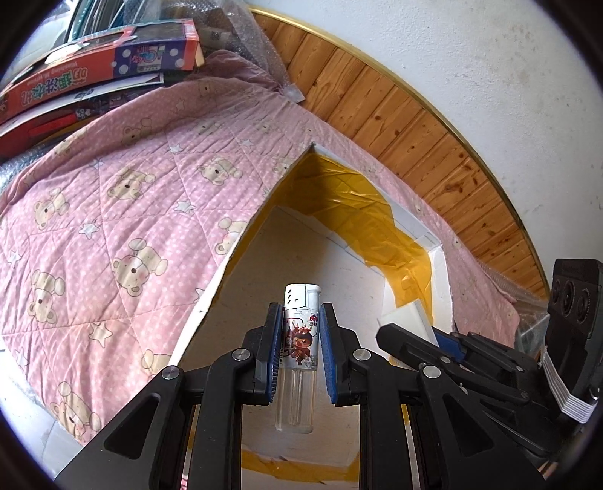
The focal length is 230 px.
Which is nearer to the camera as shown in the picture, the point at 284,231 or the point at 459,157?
the point at 284,231

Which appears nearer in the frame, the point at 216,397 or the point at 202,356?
the point at 216,397

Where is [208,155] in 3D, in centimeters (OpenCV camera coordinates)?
(-14.1, -14.9, 32.8)

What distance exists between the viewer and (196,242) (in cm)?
25.1

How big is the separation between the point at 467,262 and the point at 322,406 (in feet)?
2.129

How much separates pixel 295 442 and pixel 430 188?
687 millimetres

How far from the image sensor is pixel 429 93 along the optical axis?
1.382 feet

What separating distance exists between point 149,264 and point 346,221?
0.255m

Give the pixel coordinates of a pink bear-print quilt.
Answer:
[113,211]

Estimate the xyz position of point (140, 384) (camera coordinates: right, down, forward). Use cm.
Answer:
(-14.7, 12.5, 15.2)

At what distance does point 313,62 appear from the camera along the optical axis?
479 mm

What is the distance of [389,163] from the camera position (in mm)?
604

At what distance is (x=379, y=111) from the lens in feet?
1.682

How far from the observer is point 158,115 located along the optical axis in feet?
0.935

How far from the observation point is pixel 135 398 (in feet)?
0.163

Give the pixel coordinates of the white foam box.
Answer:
(241, 241)

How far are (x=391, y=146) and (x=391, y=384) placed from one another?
2.119ft

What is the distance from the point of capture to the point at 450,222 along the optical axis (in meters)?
0.629

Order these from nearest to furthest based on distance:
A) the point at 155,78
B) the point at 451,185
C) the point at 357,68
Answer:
the point at 155,78 < the point at 357,68 < the point at 451,185

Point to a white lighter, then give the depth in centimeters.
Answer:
(300,339), 11.3 centimeters
